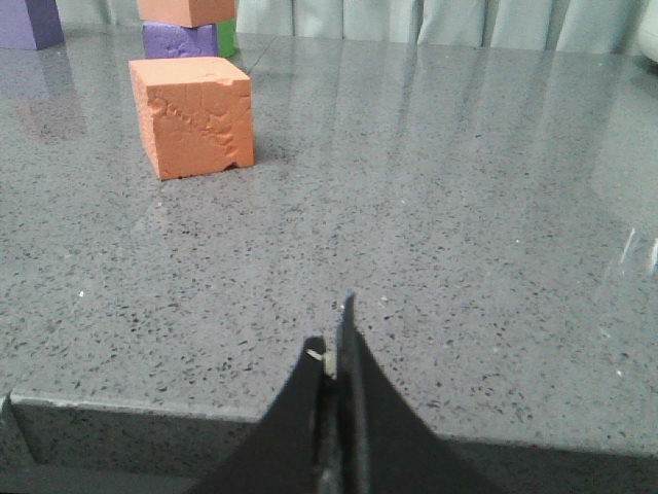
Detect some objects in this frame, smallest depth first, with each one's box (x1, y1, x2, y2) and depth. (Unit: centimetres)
orange block: [129, 57, 254, 180], 30.7 cm
purple block: [142, 21, 218, 59], 43.5 cm
green block: [217, 19, 235, 58], 56.6 cm
white object: [637, 0, 658, 62], 60.2 cm

